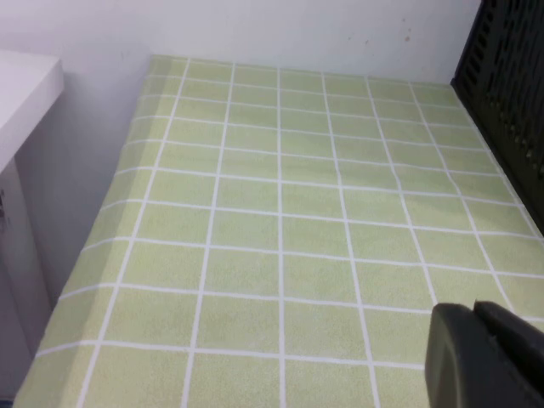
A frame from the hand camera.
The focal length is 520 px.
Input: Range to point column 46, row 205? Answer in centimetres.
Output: 67.7 centimetres
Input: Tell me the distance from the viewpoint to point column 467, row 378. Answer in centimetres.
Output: 8.3 centimetres
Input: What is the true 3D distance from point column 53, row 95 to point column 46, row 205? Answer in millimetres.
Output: 223 millimetres
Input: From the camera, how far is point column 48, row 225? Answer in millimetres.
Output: 699 millimetres
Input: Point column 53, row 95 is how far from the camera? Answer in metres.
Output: 0.498 metres
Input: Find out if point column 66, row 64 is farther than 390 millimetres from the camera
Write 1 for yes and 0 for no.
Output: 1
